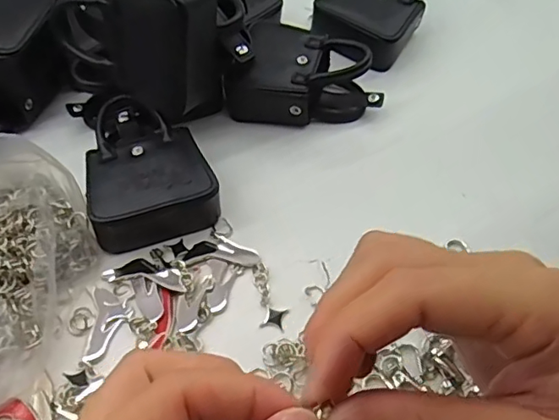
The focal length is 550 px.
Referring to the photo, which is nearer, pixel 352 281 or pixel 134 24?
pixel 352 281

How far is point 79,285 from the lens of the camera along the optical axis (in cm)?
32.2

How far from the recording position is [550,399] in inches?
5.84

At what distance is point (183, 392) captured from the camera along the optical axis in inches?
5.62

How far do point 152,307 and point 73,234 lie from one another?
0.065m

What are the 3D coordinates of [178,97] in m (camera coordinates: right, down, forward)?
(-0.063, -0.070, 0.340)

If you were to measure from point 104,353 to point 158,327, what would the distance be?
3.1cm

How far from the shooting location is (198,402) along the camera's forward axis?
0.470 feet

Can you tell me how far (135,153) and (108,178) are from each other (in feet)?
0.081

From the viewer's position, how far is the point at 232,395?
14.8 cm

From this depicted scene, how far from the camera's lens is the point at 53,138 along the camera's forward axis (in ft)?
1.307

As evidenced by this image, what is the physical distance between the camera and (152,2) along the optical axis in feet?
1.003

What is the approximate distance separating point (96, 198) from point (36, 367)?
0.318 feet

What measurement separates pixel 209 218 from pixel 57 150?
5.49 inches

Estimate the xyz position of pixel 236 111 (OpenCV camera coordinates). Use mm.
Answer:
(-32, -73, 404)

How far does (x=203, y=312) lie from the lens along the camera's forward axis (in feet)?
1.026

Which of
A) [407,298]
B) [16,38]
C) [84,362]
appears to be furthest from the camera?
[16,38]

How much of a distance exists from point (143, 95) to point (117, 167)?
0.053 meters

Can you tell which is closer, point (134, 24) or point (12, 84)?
point (134, 24)

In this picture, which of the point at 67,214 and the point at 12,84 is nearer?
the point at 67,214

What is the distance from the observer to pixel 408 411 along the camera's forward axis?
14.9 centimetres

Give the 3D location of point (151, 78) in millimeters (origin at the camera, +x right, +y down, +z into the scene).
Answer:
(-80, -82, 341)

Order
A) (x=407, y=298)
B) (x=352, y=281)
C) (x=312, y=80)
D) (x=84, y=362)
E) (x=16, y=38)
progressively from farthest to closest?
(x=312, y=80), (x=16, y=38), (x=84, y=362), (x=352, y=281), (x=407, y=298)
